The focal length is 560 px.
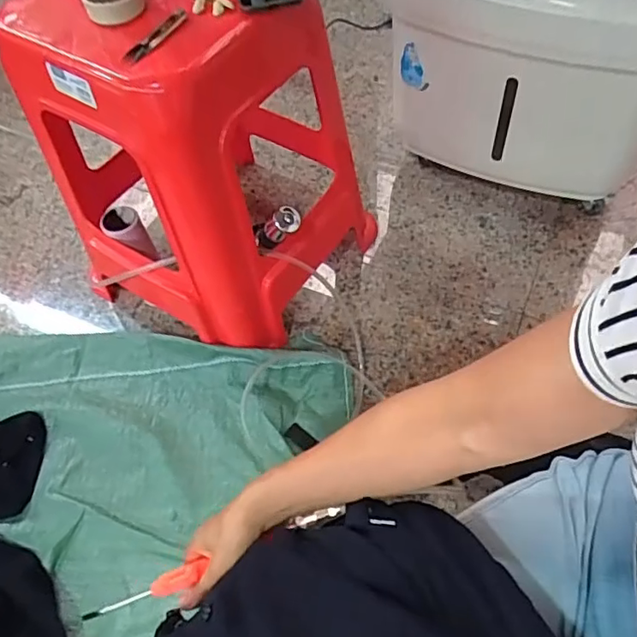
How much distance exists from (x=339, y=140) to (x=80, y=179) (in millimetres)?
438

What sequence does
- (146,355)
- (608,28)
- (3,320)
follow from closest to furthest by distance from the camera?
(608,28) → (146,355) → (3,320)

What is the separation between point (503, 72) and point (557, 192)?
0.293 m

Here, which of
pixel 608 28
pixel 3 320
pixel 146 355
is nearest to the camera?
pixel 608 28

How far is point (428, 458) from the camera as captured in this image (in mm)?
411

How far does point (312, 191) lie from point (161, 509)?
68.3 centimetres

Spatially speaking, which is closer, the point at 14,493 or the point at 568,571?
the point at 568,571

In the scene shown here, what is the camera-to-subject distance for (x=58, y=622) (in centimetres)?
75.7

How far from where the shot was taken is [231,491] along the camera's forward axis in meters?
0.851

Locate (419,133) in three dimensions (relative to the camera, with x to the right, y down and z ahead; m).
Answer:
(0.193, -0.353, 1.051)

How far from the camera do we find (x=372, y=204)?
1.142 m

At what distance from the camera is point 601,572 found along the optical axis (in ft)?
1.324

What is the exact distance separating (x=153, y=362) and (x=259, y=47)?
53.2cm

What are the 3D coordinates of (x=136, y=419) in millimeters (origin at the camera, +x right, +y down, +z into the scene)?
(-291, 162, 918)

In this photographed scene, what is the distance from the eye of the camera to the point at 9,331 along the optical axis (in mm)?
1051

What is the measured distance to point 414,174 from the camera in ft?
3.829

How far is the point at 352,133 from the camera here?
1.238 meters

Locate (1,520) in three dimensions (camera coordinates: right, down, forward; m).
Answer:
(-0.461, 0.294, 0.844)

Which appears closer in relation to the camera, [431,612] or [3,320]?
[431,612]

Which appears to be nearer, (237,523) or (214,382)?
(237,523)

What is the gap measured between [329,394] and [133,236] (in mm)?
396

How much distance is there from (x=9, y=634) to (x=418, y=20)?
1013mm

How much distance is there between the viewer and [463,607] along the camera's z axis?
1.179ft
